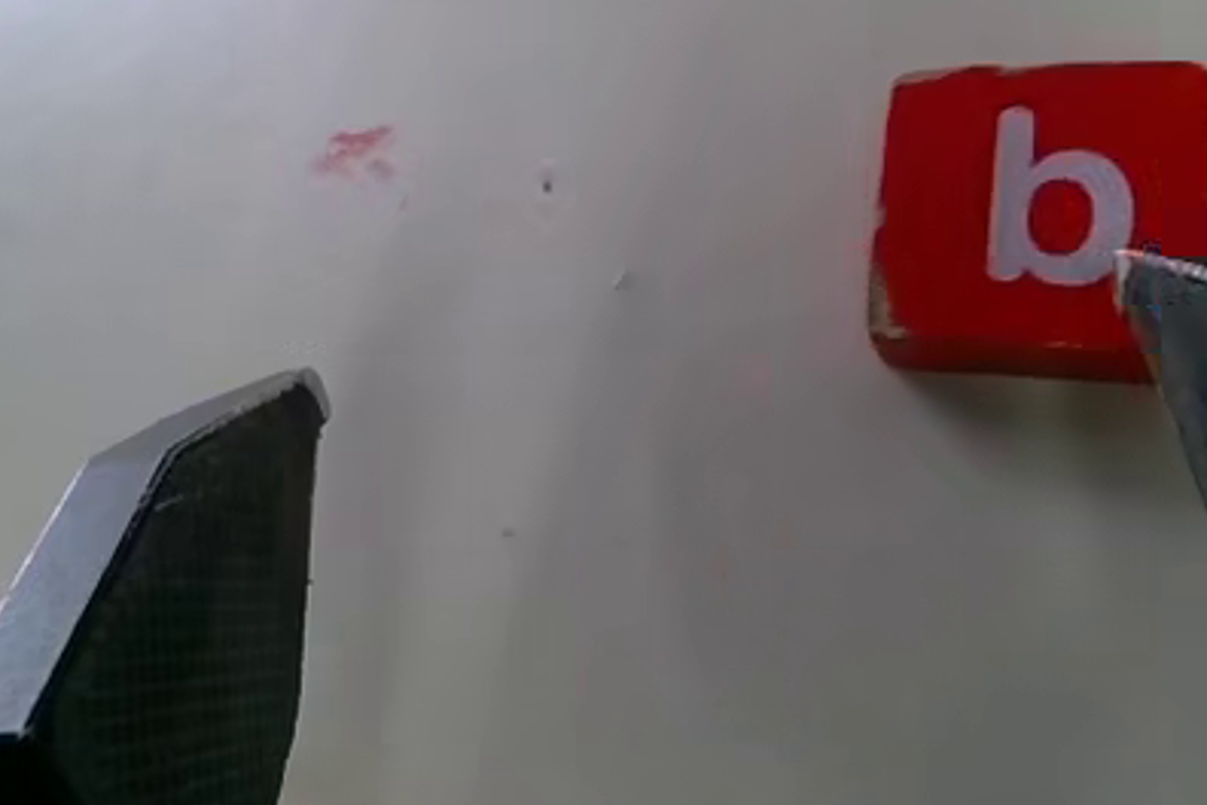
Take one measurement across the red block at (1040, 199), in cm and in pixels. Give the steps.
True size ≈ 3.0 cm
Edge pixels: (1037, 372), (1043, 67)
Apparent size = √((1043 - 1037)² + (372 - 67)²) = 305 px
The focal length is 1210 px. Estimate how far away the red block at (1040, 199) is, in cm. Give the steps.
Distance = focal length · true size / apparent size = 1210 · 3.0 / 305 = 11.9 cm
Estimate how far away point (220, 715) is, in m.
0.081
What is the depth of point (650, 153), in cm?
14.9
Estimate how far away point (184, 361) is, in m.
0.158
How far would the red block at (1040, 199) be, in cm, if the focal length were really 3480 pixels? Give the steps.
Distance = focal length · true size / apparent size = 3480 · 3.0 / 305 = 34.2 cm
